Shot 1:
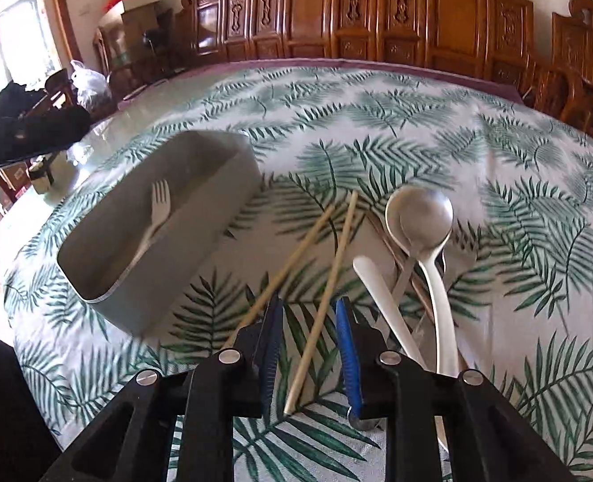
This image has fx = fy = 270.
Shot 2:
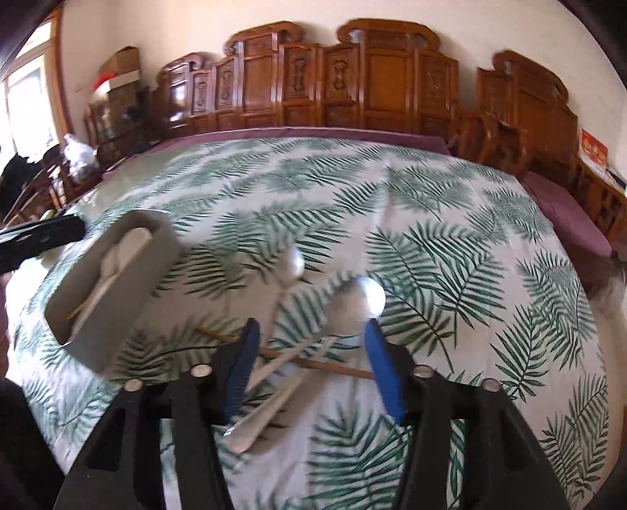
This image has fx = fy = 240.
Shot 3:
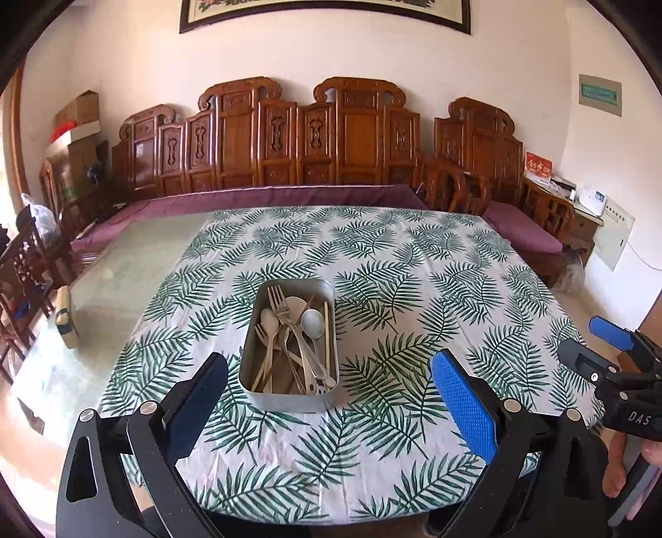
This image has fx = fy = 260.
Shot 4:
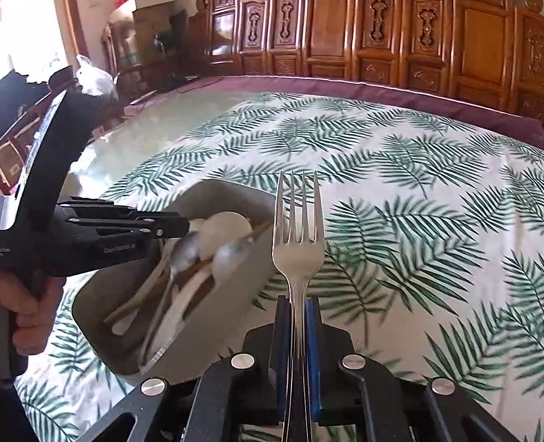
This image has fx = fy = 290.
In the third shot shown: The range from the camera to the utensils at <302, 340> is 14 inches.
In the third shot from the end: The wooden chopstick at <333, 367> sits 7 inches from the camera.
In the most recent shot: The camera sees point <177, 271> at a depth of 11 inches.
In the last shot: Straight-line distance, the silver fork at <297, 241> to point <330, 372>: 4 inches.
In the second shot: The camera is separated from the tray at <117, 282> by 7 inches.
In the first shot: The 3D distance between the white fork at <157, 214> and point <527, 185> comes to 17 inches.
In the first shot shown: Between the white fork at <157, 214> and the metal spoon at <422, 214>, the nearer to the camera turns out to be the metal spoon.
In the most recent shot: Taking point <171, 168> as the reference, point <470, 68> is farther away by 14 inches.
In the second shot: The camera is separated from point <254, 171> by 17 inches.
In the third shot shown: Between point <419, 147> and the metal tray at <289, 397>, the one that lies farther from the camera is point <419, 147>.
